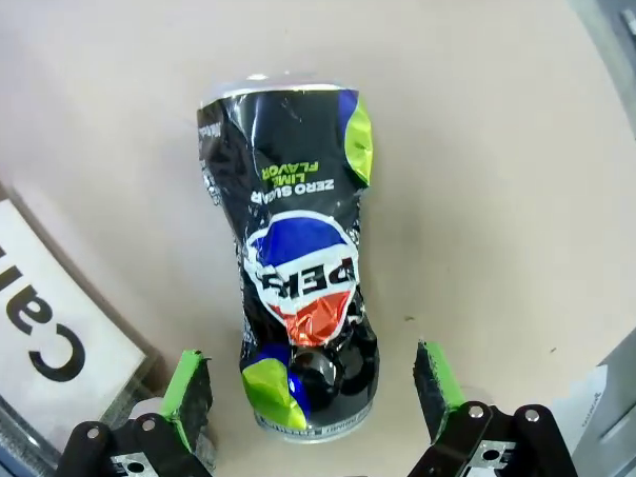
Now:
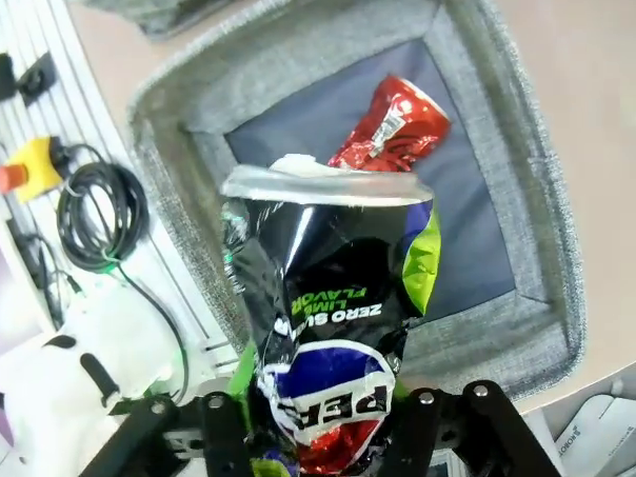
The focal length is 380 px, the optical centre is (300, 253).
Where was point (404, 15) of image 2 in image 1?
out of view
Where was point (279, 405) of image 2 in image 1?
moved
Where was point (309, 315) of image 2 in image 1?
moved
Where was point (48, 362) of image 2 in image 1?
out of view
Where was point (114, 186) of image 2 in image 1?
out of view
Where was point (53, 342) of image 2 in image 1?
out of view
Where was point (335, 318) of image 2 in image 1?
moved
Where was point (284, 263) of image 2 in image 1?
moved
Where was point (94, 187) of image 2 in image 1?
out of view
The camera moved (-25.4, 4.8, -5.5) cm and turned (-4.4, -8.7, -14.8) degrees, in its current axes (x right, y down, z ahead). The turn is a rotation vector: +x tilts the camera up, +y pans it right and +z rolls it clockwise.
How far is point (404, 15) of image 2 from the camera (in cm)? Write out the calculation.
Match in image 1: out of view, so can't triangulate
Depth ≈ 21.2 cm
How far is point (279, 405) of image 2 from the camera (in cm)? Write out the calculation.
Match in image 1: it moved, so can't triangulate
Depth ≈ 9.5 cm
